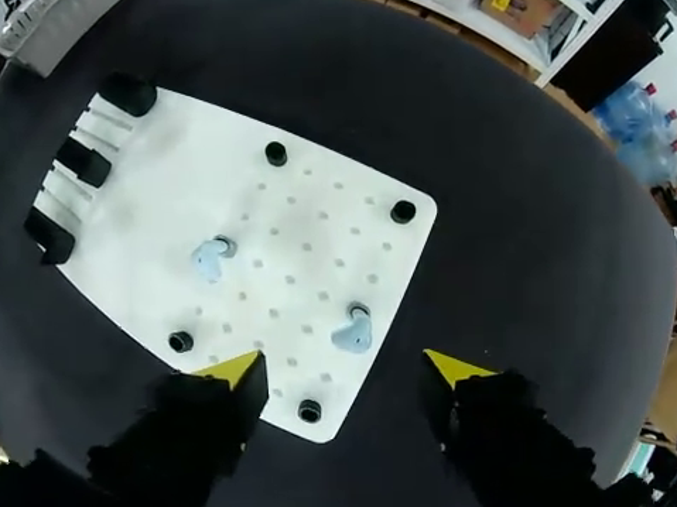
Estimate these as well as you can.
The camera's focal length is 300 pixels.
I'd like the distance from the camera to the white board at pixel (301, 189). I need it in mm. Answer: Around 168 mm
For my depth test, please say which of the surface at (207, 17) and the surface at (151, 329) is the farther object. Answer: The surface at (207, 17)
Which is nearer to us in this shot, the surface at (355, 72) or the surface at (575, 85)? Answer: The surface at (355, 72)
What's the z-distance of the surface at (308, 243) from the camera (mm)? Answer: Around 164 mm
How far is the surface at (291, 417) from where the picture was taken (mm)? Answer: Around 148 mm
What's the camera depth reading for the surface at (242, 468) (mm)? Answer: Around 144 mm
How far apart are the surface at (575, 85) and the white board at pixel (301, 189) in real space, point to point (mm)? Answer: Around 1775 mm
